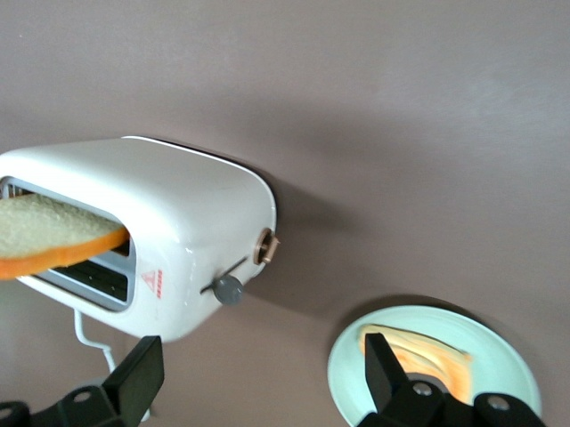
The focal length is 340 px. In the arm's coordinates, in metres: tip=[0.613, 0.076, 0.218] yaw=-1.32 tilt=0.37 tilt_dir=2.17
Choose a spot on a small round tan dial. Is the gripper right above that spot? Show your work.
Small round tan dial: pixel (264, 245)
Spot straight below the gripper: (353, 213)
Offset right in the picture: about -0.081 m
Offset up in the picture: about -0.028 m
Picture right, in the arm's axes = (cos(yaw), sin(yaw)) = (cos(-1.32), sin(-1.32)) = (0.248, -0.969)
Picture up, in the arm's axes = (-sin(yaw), cos(yaw)) = (0.969, 0.248)
Move = offset right * picture right + offset up * picture up = -0.081 * (0.248, -0.969) + (-0.028) * (0.969, 0.248) = (-0.047, 0.072) m
Target = tip + move = (0.613, 0.076) + (-0.047, 0.072) = (0.566, 0.148) m
Length of the move = sqrt((-0.047)^2 + 0.072^2) = 0.086 m
Lined up (within 0.02 m)? 0.086 >= 0.02, so no
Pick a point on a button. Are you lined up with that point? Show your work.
Button: pixel (227, 291)
Spot straight below the gripper: (353, 213)
Offset right in the picture: about -0.068 m
Offset up in the picture: about -0.029 m
Picture right, in the arm's axes = (cos(yaw), sin(yaw)) = (cos(-1.32), sin(-1.32)) = (0.248, -0.969)
Picture up, in the arm's axes = (-sin(yaw), cos(yaw)) = (0.969, 0.248)
Move = offset right * picture right + offset up * picture up = -0.068 * (0.248, -0.969) + (-0.029) * (0.969, 0.248) = (-0.045, 0.059) m
Target = tip + move = (0.613, 0.076) + (-0.045, 0.059) = (0.568, 0.135) m
Length of the move = sqrt((-0.045)^2 + 0.059^2) = 0.074 m
Lined up (within 0.02 m)? 0.074 >= 0.02, so no
